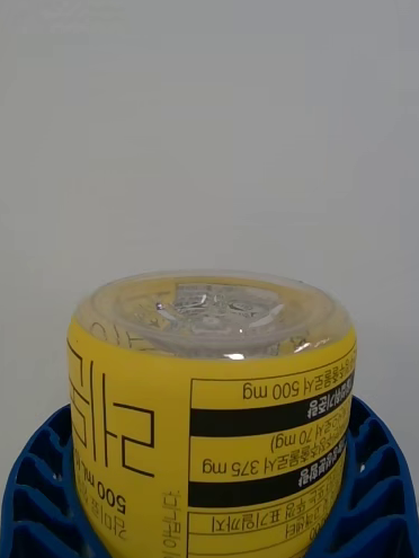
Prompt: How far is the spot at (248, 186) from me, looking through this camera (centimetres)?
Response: About 25.6 centimetres.

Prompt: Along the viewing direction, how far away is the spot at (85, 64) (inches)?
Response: Depth: 9.4 inches.

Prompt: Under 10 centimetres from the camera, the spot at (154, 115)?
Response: no

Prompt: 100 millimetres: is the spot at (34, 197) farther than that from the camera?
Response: yes

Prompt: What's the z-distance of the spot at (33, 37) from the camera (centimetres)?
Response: 23.7 centimetres, roughly.

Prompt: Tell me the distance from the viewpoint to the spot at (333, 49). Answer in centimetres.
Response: It's 25.7 centimetres away.

